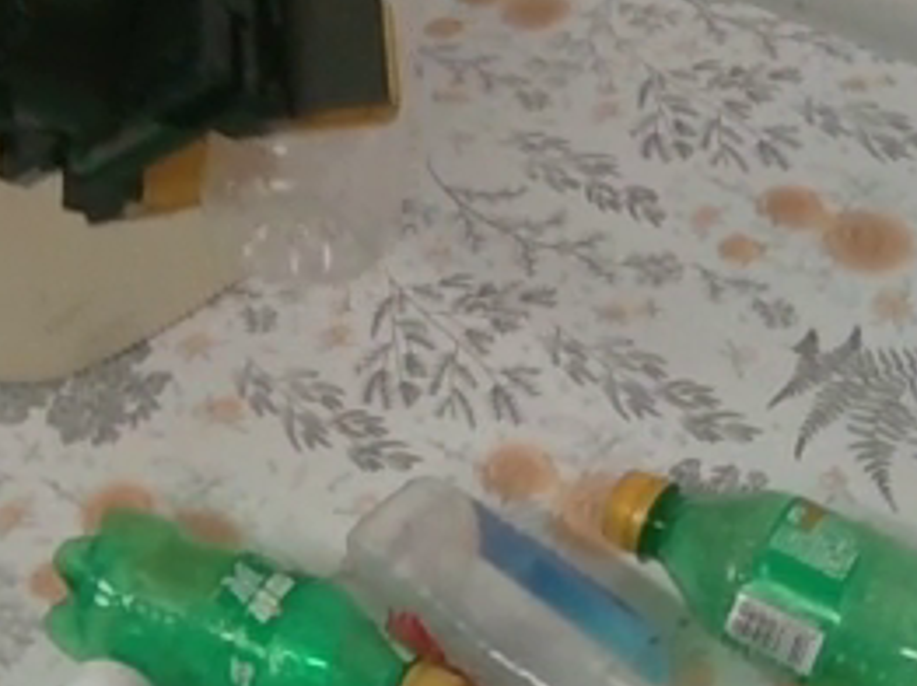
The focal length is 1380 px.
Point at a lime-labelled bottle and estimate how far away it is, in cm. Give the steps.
Position in the image: (796, 582)
Opposite edges: (799, 675), (869, 527)
Size in pixels = √((869 - 799)² + (675 - 527)²) = 164 px
Real size ≈ 5.5 cm
Distance = focal length × real size / size in pixels = 1380 × 5.5 / 164 = 46.3 cm
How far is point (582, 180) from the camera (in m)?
0.71
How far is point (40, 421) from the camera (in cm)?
64.5
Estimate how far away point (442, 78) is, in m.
0.79
